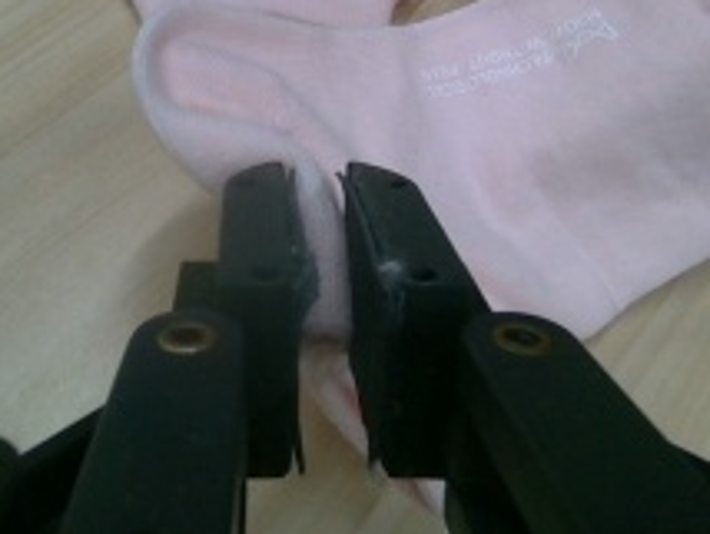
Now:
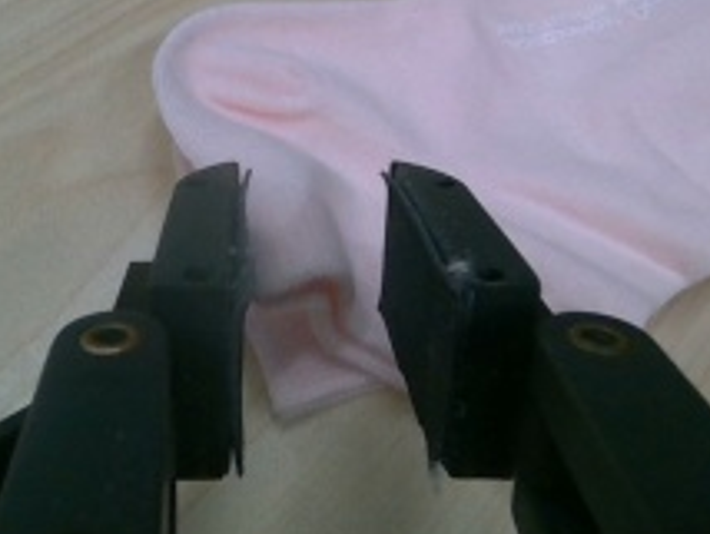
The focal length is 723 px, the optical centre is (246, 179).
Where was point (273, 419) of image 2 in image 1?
hidden
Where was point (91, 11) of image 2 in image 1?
out of view
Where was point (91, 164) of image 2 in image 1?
out of view
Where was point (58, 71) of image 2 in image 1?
out of view
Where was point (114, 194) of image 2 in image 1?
out of view
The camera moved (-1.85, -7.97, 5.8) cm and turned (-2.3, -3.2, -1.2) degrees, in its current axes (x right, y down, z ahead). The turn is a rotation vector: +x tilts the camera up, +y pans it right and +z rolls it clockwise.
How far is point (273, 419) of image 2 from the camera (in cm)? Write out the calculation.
Match in image 1: hidden, so can't triangulate
Depth by eye ~ 12.4 cm
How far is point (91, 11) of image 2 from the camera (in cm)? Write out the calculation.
Match in image 1: out of view, so can't triangulate
Depth by eye ~ 16.0 cm
